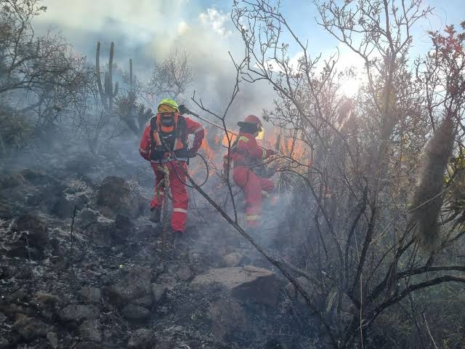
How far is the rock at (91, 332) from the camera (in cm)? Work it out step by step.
Edge pixels: (78, 330), (101, 330)
True span ≈ 17.3 cm
Span in pixels = 101 - 78 = 23 px
Focal length ≈ 290 px
Depth = focal length * true span / span in pixels = 290 * 17.3 / 23 = 218.1 cm
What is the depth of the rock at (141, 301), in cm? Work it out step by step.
Edge pixels: (132, 303), (152, 299)
True span ≈ 18.8 cm
Span in pixels = sqrt((152 - 132)^2 + (303 - 299)^2) = 20 px
Depth = focal length * true span / span in pixels = 290 * 18.8 / 20 = 272.6 cm
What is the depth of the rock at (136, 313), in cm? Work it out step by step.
Edge pixels: (121, 310), (150, 315)
True span ≈ 25.7 cm
Span in pixels = sqrt((150 - 121)^2 + (315 - 310)^2) = 29 px
Depth = focal length * true span / span in pixels = 290 * 25.7 / 29 = 257.0 cm
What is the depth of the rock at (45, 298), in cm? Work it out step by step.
Edge pixels: (34, 296), (59, 300)
True span ≈ 20.1 cm
Span in pixels = sqrt((59 - 34)^2 + (300 - 296)^2) = 25 px
Depth = focal length * true span / span in pixels = 290 * 20.1 / 25 = 233.2 cm
